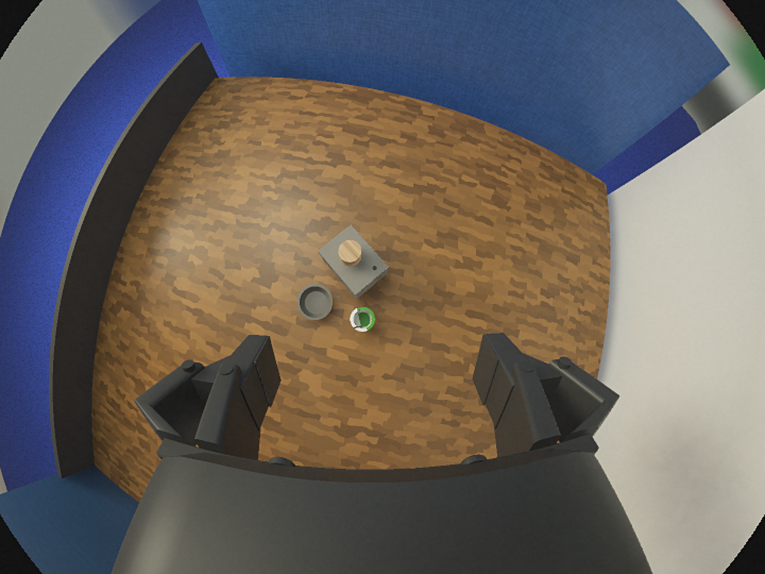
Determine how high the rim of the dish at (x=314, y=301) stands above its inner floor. About 10 mm
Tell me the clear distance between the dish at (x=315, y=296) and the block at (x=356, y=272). About 22 mm
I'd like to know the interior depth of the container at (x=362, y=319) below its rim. About 24 mm
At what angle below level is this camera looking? About 80 deg
